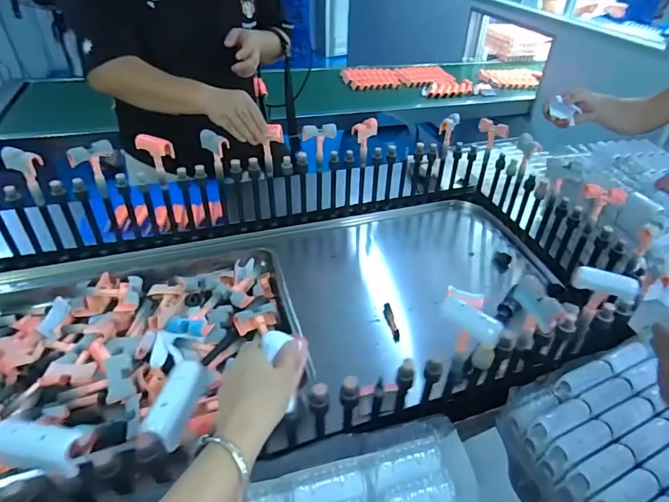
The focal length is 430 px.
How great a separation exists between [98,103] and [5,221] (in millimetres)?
1131

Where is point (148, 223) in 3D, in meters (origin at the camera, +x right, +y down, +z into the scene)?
(-0.421, -0.065, 1.007)

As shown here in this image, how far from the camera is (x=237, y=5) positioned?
3.505 ft

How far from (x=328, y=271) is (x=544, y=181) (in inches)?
23.47

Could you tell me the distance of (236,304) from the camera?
851mm

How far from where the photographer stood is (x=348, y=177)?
3.496 feet

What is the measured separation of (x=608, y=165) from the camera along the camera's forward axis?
0.951m

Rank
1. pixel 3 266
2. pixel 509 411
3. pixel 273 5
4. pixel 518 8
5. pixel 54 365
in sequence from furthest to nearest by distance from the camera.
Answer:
pixel 518 8 > pixel 273 5 > pixel 3 266 > pixel 54 365 > pixel 509 411

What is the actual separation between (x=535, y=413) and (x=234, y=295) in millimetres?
563

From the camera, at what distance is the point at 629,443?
0.503m

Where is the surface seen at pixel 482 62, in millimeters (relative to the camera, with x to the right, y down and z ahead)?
(926, -1175, 2534)

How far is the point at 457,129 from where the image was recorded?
2293mm

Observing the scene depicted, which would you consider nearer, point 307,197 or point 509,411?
point 509,411

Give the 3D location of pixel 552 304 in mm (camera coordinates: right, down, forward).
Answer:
(285, 68, 539)

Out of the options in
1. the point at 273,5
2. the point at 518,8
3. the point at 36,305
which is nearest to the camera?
the point at 36,305

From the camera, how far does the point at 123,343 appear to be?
0.784 meters

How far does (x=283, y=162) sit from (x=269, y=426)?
0.722 m

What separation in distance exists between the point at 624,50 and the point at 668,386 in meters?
1.694

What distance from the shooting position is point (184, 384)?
440 mm

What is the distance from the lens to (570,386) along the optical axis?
573mm

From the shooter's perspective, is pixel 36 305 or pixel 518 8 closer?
pixel 36 305

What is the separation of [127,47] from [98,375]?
2.279 feet
